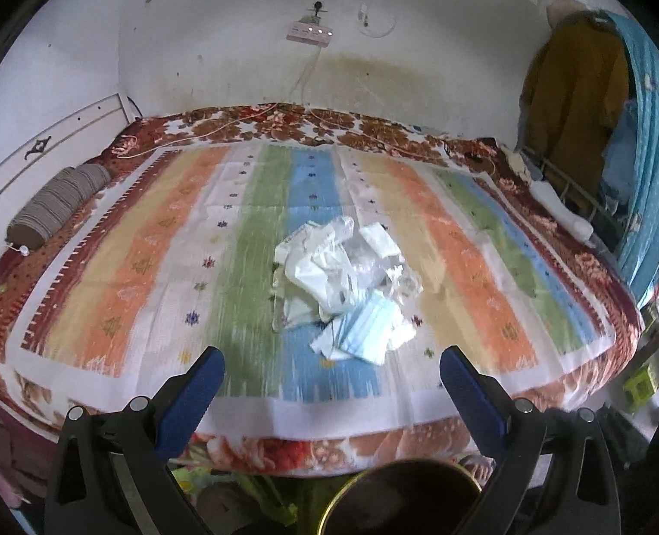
Please tell me the depth of the surface at (495, 217) as seen from the camera. [cm]
Answer:
71.4 cm.
is the surface at (388, 259) behind the surface at (271, 203) depth-wise
Answer yes or no.
Answer:
No.
depth of the surface at (541, 155)
[cm]
Answer:
95.8 cm.
Report the depth value at the surface at (157, 112). [cm]
Answer:
95.5 cm.
Find the depth of the surface at (199, 164). [cm]
Answer:
69.6 cm.
